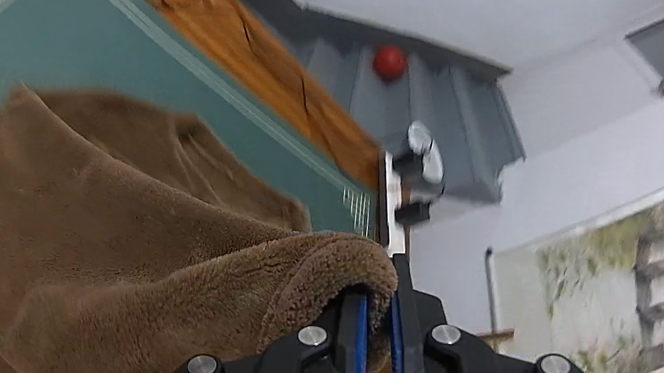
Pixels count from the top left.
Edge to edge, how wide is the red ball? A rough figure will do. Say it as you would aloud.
two hundred nine millimetres
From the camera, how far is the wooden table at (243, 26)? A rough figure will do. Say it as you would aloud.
five hundred ninety-six millimetres
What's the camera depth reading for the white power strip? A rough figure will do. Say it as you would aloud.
seven hundred seventy-five millimetres
